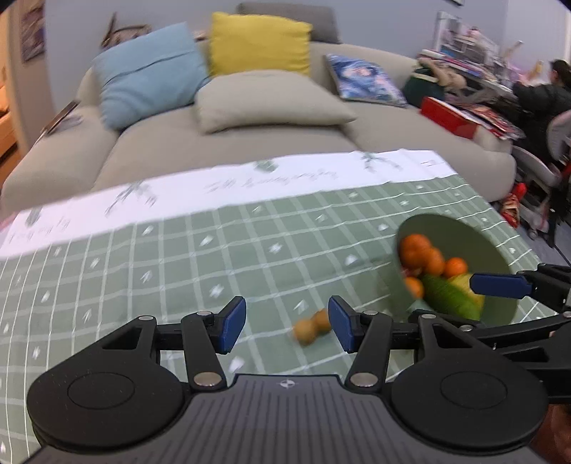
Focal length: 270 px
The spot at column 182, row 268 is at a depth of 34.5 cm.
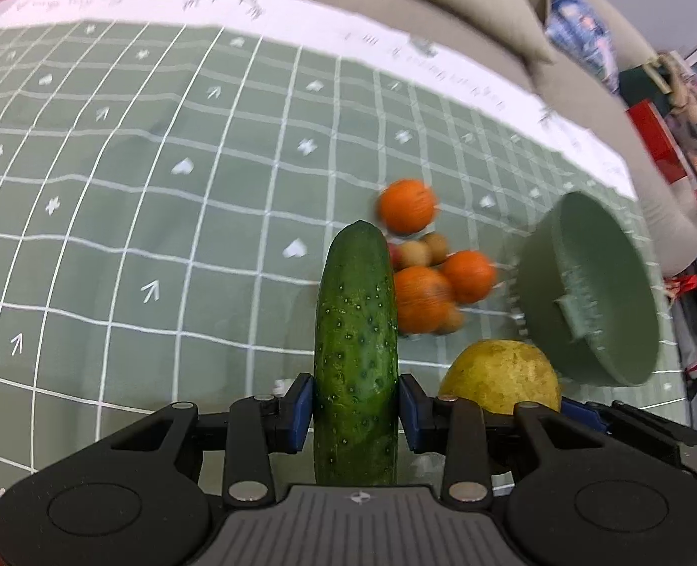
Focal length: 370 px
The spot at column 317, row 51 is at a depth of 37.6 cm.
